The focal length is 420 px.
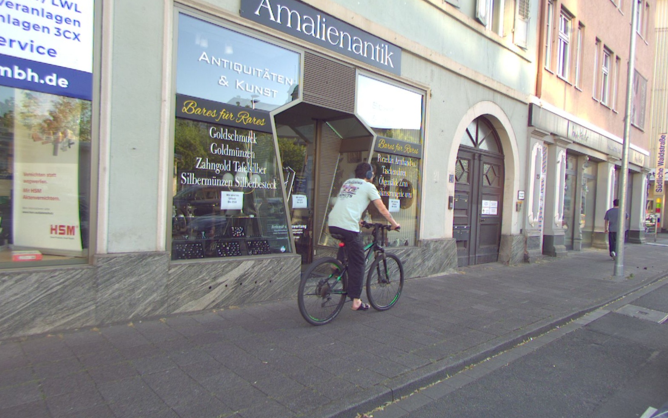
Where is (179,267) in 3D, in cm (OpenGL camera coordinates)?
(-169, -62, -454)

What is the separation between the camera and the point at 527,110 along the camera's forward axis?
1040cm

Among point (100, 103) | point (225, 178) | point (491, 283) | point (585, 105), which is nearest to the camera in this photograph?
point (100, 103)

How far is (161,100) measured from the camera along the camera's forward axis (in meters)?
4.41

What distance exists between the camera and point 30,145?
414 cm

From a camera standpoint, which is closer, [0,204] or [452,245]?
[0,204]

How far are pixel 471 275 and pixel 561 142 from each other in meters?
6.04

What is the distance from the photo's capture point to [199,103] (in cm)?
470

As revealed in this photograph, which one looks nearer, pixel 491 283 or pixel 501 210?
pixel 491 283

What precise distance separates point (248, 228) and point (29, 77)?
3596 mm

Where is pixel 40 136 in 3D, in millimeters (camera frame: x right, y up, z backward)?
(-2942, 691, -4132)

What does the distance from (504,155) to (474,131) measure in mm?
1397

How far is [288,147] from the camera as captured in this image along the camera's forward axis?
12.1 meters

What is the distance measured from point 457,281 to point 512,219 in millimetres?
3869

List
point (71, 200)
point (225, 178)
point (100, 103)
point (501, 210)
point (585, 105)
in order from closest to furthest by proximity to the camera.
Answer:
point (100, 103), point (71, 200), point (225, 178), point (501, 210), point (585, 105)

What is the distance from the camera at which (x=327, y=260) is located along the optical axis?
4535 mm

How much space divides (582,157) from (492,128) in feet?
19.6

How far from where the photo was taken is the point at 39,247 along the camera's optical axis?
4127mm

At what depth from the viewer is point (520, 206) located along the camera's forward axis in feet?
34.0

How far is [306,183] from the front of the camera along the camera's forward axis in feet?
22.9

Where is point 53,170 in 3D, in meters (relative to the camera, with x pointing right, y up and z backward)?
(-2.78, 0.37, -4.09)

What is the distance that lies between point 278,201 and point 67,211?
309cm

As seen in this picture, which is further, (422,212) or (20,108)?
(422,212)
